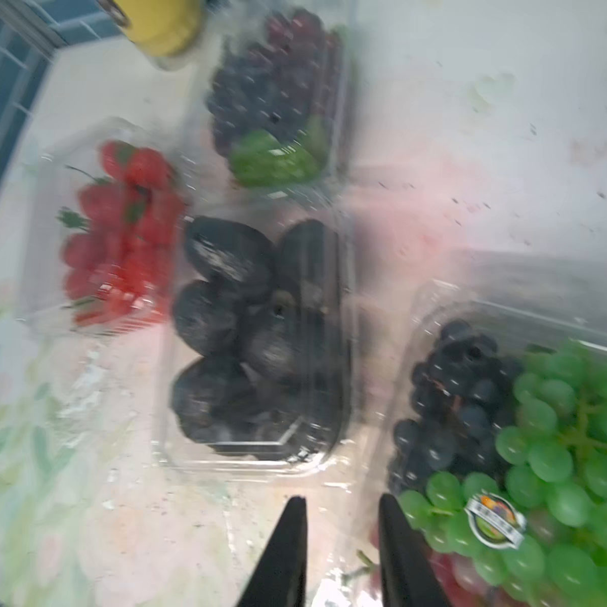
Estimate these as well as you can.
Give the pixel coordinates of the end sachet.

Not in this picture.

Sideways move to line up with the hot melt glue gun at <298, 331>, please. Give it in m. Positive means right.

Can't see any hot melt glue gun.

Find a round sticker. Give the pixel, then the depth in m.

<496, 521>, 0.160 metres

